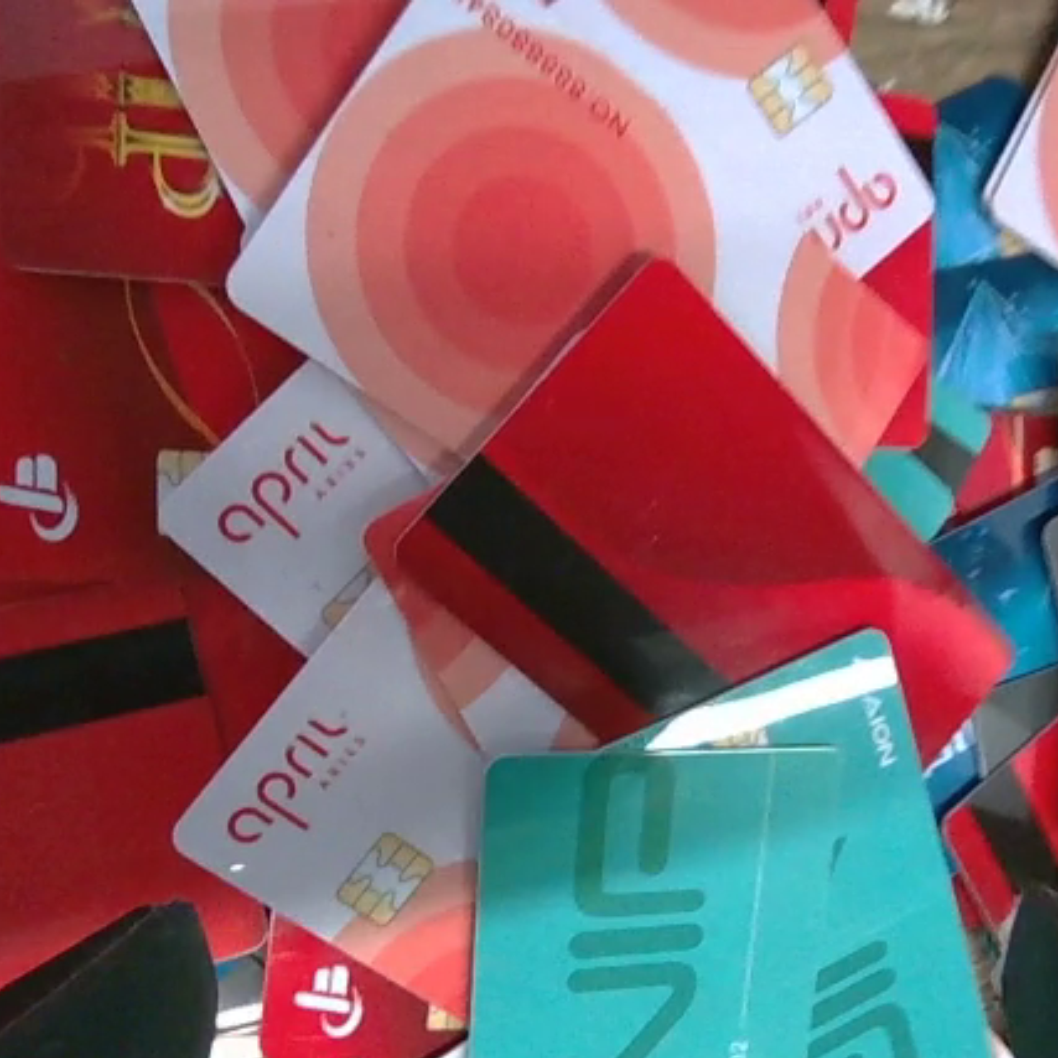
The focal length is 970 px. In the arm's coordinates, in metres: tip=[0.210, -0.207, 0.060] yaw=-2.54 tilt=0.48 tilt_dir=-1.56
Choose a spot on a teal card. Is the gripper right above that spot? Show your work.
Teal card: pixel (652, 885)
Where the gripper would land: (529, 844)
Error right in the image ≈ 0.018 m
Error up in the image ≈ -0.007 m
Image right, in the arm's axes = (cos(yaw), sin(yaw)) = (cos(-2.54), sin(-2.54)) = (-0.824, -0.566)
Image up, in the arm's axes = (-sin(yaw), cos(yaw)) = (0.566, -0.824)
Move = error right · image right + error up · image up = 0.018 · (-0.824, -0.566) + (-0.007) · (0.566, -0.824) = (-0.019, -0.004) m
New position = tip + move = (0.210, -0.207) + (-0.019, -0.004) = (0.191, -0.211) m
Length of the move = √((-0.019)² + (-0.004)²) = 0.019 m
Lined up (within 0.02 m)? 0.019 < 0.02, so yes
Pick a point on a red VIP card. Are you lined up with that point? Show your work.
Red VIP card: pixel (647, 546)
Where the gripper would land: (529, 844)
Error right in the image ≈ 0.016 m
Error up in the image ≈ 0.041 m
Image right, in the arm's axes = (cos(yaw), sin(yaw)) = (cos(-2.54), sin(-2.54)) = (-0.824, -0.566)
Image up, in the arm's axes = (-sin(yaw), cos(yaw)) = (0.566, -0.824)
Move = error right · image right + error up · image up = 0.016 · (-0.824, -0.566) + 0.041 · (0.566, -0.824) = (0.010, -0.043) m
New position = tip + move = (0.210, -0.207) + (0.010, -0.043) = (0.220, -0.250) m
Length of the move = √(0.010² + (-0.043)²) = 0.044 m
Lined up (within 0.02 m)? 0.044 ≥ 0.02, so no
